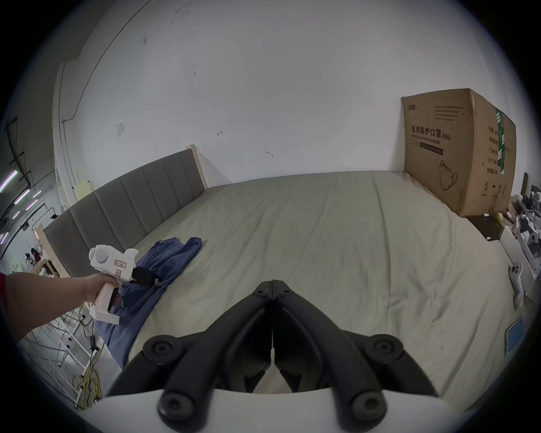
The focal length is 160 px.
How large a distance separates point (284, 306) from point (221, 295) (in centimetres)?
31.0

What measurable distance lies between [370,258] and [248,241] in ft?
1.16

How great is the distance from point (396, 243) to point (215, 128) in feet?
4.04

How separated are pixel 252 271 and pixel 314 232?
0.702ft

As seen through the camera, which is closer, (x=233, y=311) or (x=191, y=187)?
(x=233, y=311)

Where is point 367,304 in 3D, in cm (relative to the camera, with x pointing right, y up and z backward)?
(18.4, -16.6, -23.9)

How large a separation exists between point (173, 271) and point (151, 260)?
15.3 centimetres

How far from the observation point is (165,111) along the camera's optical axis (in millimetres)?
997

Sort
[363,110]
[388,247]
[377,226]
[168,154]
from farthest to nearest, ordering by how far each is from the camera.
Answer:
1. [168,154]
2. [363,110]
3. [377,226]
4. [388,247]

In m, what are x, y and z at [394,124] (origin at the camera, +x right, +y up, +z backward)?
(0.777, 0.582, -0.694)

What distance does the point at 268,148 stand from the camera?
39.72 inches

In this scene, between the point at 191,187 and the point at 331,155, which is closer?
the point at 331,155

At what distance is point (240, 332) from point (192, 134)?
1378 millimetres

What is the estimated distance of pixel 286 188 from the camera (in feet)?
2.72

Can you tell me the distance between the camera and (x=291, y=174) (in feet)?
3.50

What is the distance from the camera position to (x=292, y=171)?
105.0 cm

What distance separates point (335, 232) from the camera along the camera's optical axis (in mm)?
444

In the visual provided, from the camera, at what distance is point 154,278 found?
36.3 cm

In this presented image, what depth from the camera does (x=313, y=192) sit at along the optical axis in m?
0.72

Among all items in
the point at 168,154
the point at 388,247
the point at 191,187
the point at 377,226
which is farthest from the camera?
the point at 168,154

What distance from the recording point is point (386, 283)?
0.26 m

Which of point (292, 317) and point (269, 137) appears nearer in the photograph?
point (292, 317)

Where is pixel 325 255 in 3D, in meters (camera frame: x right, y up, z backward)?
(0.137, -0.096, -0.376)
